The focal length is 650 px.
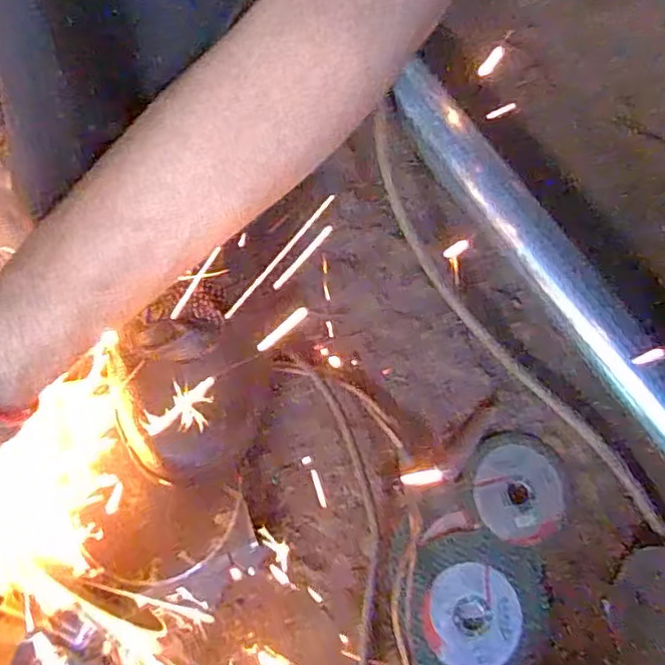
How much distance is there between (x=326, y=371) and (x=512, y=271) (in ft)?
0.536

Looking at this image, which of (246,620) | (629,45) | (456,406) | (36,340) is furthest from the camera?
(456,406)

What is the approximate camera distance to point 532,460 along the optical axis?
1.600 feet

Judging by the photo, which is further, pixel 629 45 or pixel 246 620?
pixel 246 620

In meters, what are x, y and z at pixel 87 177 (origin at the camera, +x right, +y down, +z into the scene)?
(-0.092, -0.059, 0.238)

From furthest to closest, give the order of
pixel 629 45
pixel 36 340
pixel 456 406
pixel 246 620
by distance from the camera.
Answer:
pixel 456 406 > pixel 246 620 > pixel 629 45 > pixel 36 340

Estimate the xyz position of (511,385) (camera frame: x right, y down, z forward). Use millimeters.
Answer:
(133, 39, 489)

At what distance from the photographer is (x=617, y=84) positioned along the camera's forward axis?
0.385 meters

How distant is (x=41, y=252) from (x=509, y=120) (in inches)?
15.06

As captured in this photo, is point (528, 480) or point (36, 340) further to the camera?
point (528, 480)

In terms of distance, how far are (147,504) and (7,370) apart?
0.215 m

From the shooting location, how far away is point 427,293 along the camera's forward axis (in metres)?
0.497

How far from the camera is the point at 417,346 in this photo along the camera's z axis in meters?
0.498

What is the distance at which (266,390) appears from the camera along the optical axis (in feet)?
1.548

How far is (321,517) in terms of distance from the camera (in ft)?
1.532

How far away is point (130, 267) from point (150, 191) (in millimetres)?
30

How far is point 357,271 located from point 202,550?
227 millimetres

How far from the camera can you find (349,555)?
462 millimetres

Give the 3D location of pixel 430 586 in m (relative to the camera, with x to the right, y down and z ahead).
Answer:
(0.068, 0.174, 0.464)

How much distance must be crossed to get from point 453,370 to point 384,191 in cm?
14.7

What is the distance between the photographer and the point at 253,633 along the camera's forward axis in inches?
17.44

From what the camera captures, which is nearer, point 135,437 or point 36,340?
point 36,340

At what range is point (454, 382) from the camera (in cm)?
49.4
